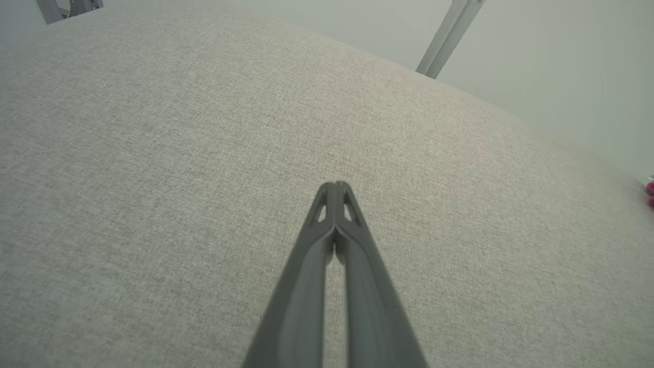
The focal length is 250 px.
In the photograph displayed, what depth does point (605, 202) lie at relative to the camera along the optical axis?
0.289 m

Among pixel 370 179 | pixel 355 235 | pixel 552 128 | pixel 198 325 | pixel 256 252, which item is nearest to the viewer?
pixel 355 235

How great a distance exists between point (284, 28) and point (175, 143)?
0.887 feet

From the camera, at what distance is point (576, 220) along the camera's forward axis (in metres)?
0.241

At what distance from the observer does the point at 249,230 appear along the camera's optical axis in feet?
0.492

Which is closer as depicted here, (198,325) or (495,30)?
(198,325)

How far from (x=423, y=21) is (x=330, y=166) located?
0.642 m

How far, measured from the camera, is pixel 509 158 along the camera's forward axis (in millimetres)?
282

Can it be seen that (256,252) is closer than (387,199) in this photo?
Yes

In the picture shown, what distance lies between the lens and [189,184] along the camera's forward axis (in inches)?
6.16

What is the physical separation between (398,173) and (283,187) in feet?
0.324

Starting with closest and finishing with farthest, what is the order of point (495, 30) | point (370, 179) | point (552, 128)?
point (370, 179)
point (495, 30)
point (552, 128)

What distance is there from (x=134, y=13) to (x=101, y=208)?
280 millimetres

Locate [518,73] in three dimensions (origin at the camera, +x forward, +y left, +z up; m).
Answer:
(0.685, -0.538, 0.287)

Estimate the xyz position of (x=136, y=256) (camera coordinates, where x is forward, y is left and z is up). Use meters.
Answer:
(0.127, 0.100, -0.043)

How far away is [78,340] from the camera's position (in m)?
0.104

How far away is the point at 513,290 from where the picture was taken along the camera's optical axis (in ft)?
0.566

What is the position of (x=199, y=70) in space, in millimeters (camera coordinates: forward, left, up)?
(229, 120, 98)

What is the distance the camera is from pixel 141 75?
204mm

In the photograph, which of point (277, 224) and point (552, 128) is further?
point (552, 128)

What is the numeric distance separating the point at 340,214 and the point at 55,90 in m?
0.237

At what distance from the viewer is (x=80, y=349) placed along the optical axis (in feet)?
0.338

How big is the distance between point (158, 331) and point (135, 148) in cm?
11.3
